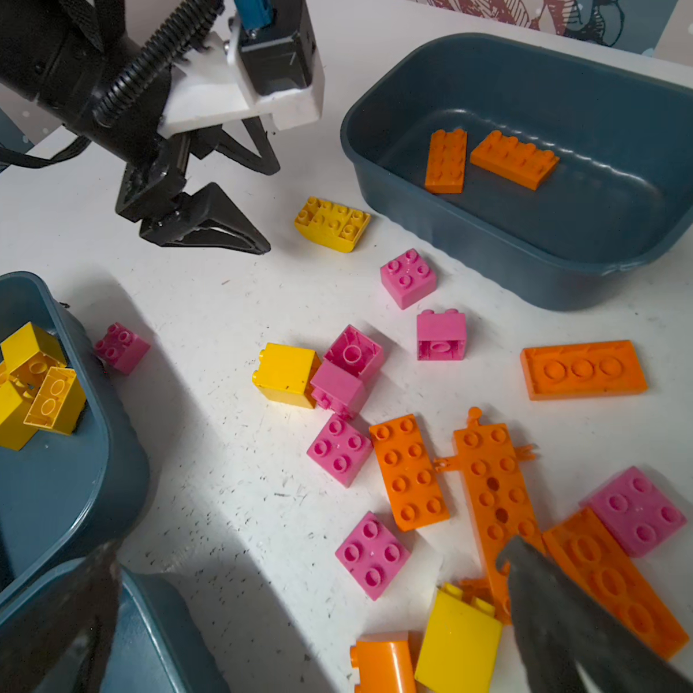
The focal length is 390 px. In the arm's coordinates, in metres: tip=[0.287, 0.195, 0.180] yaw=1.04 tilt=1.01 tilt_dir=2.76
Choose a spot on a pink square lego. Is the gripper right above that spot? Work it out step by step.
Pink square lego: pixel (372, 554)
Spot straight below the gripper: (371, 571)
Offset right in the picture ~ 0.001 m
Offset up in the picture ~ 0.008 m
Picture right, in the arm's axes = (cos(yaw), sin(yaw)) = (cos(1.04), sin(1.04)) = (0.506, 0.862)
Picture up, in the arm's axes = (-sin(yaw), cos(yaw)) = (-0.862, 0.506)
Move = offset right * picture right + offset up * picture up = 0.001 * (0.506, 0.862) + 0.008 * (-0.862, 0.506) = (-0.006, 0.005) m
Target = tip + move = (0.287, 0.195) + (-0.006, 0.005) = (0.281, 0.200) m
Distance to move = sqrt((-0.006)**2 + 0.005**2) = 0.008 m
Lined up (within 0.02 m)? 0.008 < 0.02, so yes
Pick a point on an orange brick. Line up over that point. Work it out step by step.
Orange brick: pixel (584, 550)
Spot straight below the gripper: (371, 571)
Offset right in the picture ~ 0.113 m
Offset up in the picture ~ 0.009 m
Picture right, in the arm's axes = (cos(yaw), sin(yaw)) = (cos(1.04), sin(1.04)) = (0.506, 0.862)
Picture up, in the arm's axes = (-sin(yaw), cos(yaw)) = (-0.862, 0.506)
Move = offset right * picture right + offset up * picture up = 0.113 * (0.506, 0.862) + 0.009 * (-0.862, 0.506) = (0.049, 0.102) m
Target = tip + move = (0.287, 0.195) + (0.049, 0.102) = (0.336, 0.297) m
Distance to move = sqrt(0.049**2 + 0.102**2) = 0.113 m
Lined up before the move (within 0.02 m)? 0.113 >= 0.02, so no
